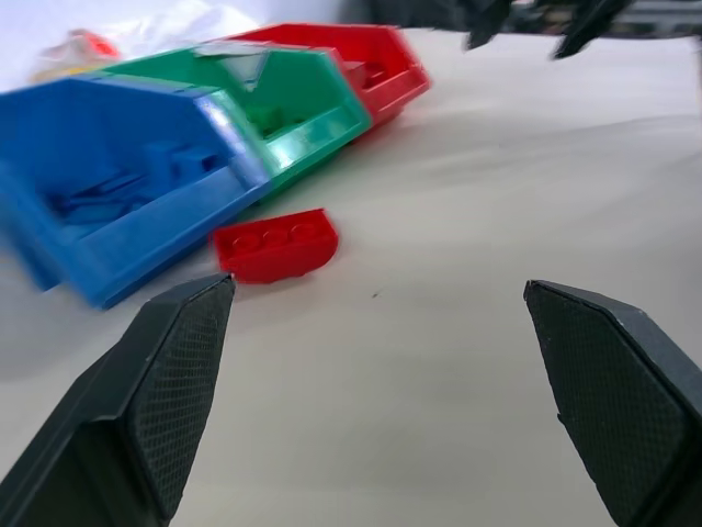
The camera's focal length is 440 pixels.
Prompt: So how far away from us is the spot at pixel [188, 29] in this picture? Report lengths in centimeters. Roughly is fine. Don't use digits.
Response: sixty-one centimetres

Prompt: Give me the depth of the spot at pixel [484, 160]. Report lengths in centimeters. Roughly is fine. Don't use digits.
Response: thirty-three centimetres

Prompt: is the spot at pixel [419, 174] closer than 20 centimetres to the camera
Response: no

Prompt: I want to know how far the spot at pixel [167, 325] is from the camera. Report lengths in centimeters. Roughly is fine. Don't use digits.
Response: seven centimetres

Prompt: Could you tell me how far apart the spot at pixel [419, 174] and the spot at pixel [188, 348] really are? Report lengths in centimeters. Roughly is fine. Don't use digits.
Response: twenty-seven centimetres

